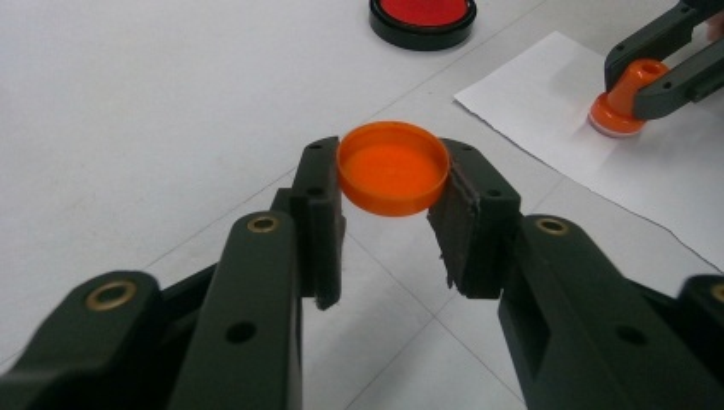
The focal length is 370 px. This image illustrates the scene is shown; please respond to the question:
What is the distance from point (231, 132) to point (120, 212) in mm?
63

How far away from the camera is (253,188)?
0.561ft

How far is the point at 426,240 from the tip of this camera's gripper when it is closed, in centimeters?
5.9

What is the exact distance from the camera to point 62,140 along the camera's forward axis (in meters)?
0.184

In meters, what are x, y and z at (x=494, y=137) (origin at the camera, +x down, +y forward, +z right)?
(-0.035, 0.192, 0.069)

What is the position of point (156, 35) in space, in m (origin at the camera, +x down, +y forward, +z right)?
(-0.108, 0.233, -0.131)

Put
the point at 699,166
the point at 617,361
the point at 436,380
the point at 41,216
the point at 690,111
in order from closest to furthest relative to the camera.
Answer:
1. the point at 617,361
2. the point at 436,380
3. the point at 41,216
4. the point at 699,166
5. the point at 690,111

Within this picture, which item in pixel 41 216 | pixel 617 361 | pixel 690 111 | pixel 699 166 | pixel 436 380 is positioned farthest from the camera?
pixel 690 111

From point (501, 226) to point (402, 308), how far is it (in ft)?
0.253

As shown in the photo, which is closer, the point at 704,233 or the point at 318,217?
the point at 318,217

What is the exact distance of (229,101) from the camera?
7.96 inches

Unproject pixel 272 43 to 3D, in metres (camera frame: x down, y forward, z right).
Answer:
(-0.101, 0.231, -0.056)

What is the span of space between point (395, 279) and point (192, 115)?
0.137 metres

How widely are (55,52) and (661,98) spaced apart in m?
0.325

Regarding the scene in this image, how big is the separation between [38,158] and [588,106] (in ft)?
0.939

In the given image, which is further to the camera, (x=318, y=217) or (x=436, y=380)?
(x=436, y=380)

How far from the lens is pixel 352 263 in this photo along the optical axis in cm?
15.2

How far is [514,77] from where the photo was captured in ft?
0.715

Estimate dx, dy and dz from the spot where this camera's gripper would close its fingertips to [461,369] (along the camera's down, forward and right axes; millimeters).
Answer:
(63, 23, 31)

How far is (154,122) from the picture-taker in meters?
0.192

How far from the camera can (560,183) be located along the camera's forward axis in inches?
6.95

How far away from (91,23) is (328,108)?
6.87 inches

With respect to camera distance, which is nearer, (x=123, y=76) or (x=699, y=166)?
(x=699, y=166)

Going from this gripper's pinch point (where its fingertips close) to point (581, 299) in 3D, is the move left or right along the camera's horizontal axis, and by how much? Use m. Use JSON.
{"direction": "right", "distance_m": 0.028}

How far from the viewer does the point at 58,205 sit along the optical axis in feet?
0.536

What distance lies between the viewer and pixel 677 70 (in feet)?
0.533

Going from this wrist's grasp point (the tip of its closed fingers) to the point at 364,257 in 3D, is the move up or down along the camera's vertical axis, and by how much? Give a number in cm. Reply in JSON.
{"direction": "down", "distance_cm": 2.6}
